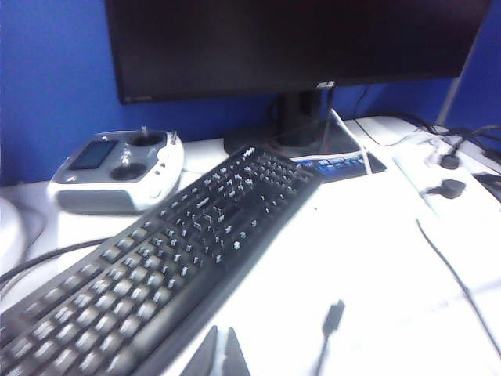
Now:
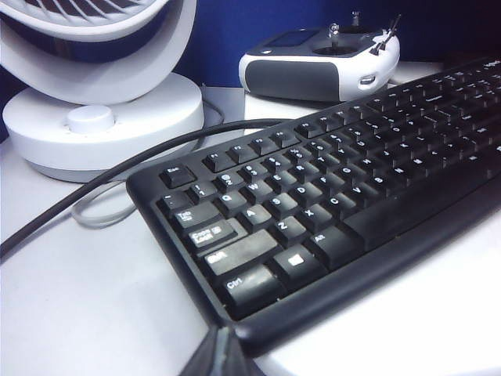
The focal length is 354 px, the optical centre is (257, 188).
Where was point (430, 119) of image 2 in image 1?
[197, 225]
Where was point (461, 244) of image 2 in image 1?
[213, 325]
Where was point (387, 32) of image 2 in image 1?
[172, 138]
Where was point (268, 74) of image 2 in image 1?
[75, 199]
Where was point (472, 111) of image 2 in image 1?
[226, 209]
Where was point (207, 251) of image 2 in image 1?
out of view
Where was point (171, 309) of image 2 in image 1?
out of view
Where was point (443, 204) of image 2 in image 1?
[195, 306]
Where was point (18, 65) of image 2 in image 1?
out of view
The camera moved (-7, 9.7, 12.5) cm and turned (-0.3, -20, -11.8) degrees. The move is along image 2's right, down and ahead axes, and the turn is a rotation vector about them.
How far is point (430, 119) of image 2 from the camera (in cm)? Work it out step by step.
Match in image 1: (197, 225)
Lens distortion: small
Without the rotation = (197, 225) rotated by (0.3, 20, 11.8) degrees = (315, 223)
Parallax in x = 315 - 430 = -115 px
Pixels from centre = 315 - 257 = 58 px
Depth = (focal length * move right - pixels from centre * move ahead) / parallax = (354 * (-7) - 58 * 12.5) / (-115) = (-2478 - 725) / (-115) = -3203 / (-115) = 27.9 cm
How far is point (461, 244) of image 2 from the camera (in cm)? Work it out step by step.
Match in image 1: (213, 325)
Lens distortion: small
Without the rotation = (213, 325) rotated by (0.3, 20, 11.8) degrees = (310, 324)
Parallax in x = 310 - 461 = -151 px
Pixels from centre = 310 - 257 = 53 px
Depth = (focal length * move right - pixels from centre * move ahead) / parallax = (354 * (-7) - 53 * 12.5) / (-151) = (-2478 - 662.5) / (-151) = -3140.5 / (-151) = 20.8 cm
